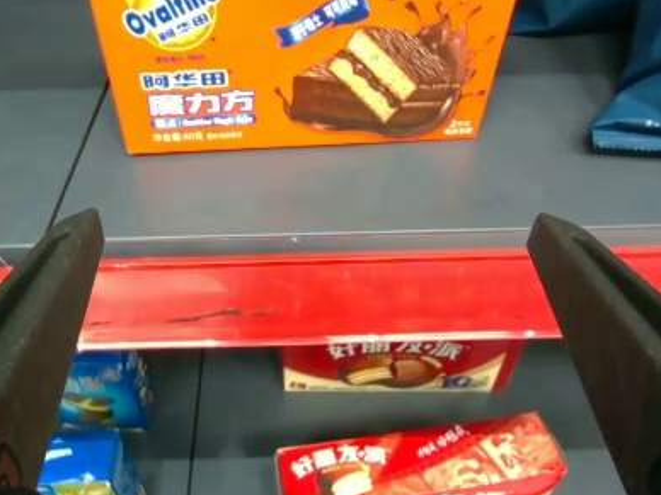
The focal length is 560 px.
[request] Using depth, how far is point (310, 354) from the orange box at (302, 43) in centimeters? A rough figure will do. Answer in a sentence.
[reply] The distance from point (310, 354) to the orange box at (302, 43) is 42 cm.
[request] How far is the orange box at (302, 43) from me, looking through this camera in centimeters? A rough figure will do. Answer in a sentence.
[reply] The orange box at (302, 43) lies at roughly 24 cm from the camera.
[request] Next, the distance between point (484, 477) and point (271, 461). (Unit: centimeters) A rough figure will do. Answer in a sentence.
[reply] The distance separating point (484, 477) and point (271, 461) is roughly 22 cm.
